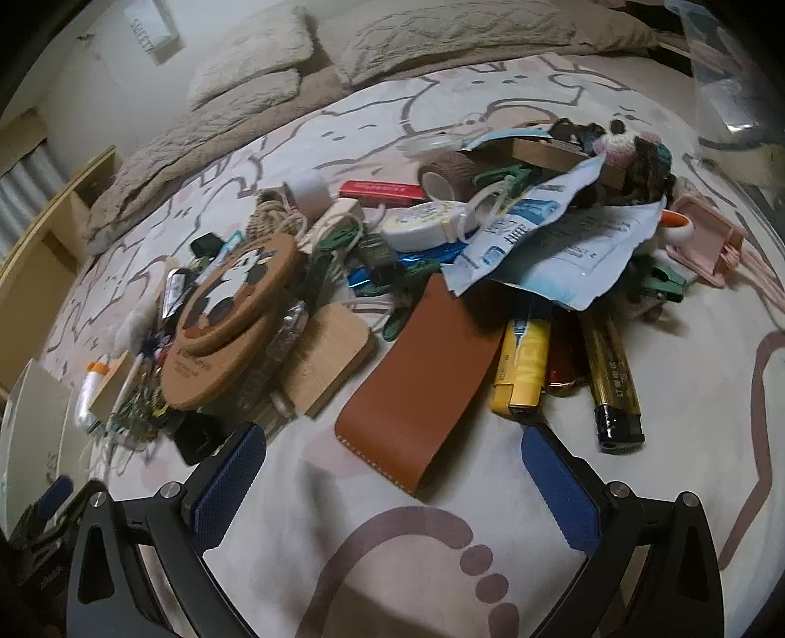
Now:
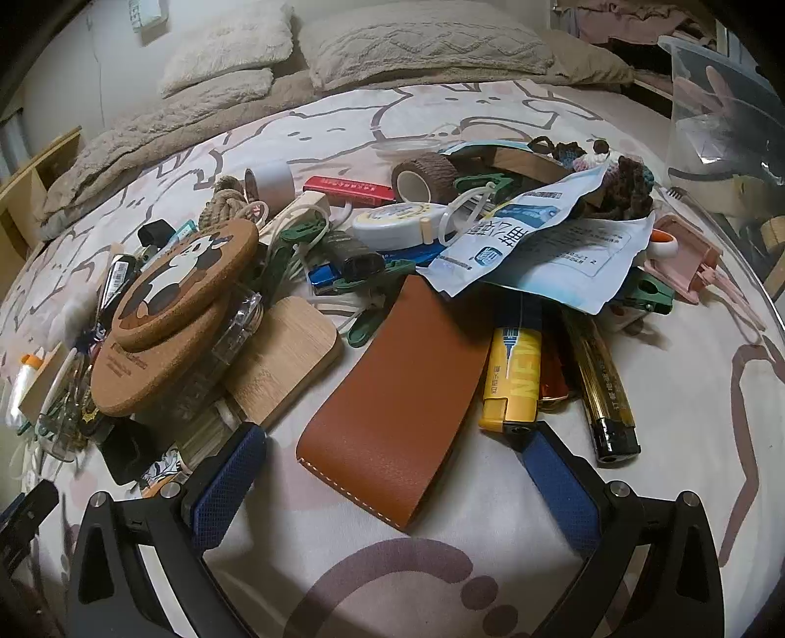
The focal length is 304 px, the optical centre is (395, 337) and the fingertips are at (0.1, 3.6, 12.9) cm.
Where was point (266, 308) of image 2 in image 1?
[310, 313]
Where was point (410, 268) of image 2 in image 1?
[434, 267]
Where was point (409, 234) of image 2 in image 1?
[434, 235]
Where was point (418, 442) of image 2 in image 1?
[429, 423]
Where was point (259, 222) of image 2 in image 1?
[299, 233]
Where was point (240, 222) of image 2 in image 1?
[281, 237]
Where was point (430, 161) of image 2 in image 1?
[448, 162]
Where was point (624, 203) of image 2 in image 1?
[643, 185]
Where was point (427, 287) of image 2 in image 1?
[444, 286]
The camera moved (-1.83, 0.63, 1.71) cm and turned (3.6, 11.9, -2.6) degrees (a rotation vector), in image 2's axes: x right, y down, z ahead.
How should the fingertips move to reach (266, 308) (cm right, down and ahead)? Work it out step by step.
In image 1: (310, 313)
Lens distortion: too large to triangulate
Estimated depth ≈ 13.6 cm
Right of the camera ≈ -6.2 cm
Down from the camera ≈ -1.4 cm
Offset = (right, down, depth) - fingertips = (-6.2, -1.4, 13.6) - (0.1, 3.6, 12.9) = (-6.3, -5.0, 0.7) cm
Between the fingers? no
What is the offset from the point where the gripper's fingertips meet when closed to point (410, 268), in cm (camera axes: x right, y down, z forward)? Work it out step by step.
In image 1: (434, 267)
Lens distortion: small
Corrected for the turn = (434, 267) rotated by (-3.6, -11.9, 2.6) degrees = (373, 288)
Disparity in x = 373 - 410 = -37 px
Pixels from centre = 373 - 395 = -22 px
Depth = (focal length * move right - pixels from centre * move ahead) / disparity = (304 * (-1.83) - (-22) * 1.71) / (-37) = (-556.32 - (-37.62)) / (-37) = -518.7 / (-37) = 14.0 cm
Right of the camera = (x - centre x) * depth / focal length = (410 - 395) * 14.0 / 304 = 0.7 cm
Down from the camera = (y - centre y) * depth / focal length = (268 - 337) * 14.0 / 304 = -3.2 cm
Offset = (right, down, depth) - fingertips = (0.7, -3.2, 14.0) - (0.1, 3.6, 12.9) = (0.6, -6.8, 1.1) cm
Between the fingers? no
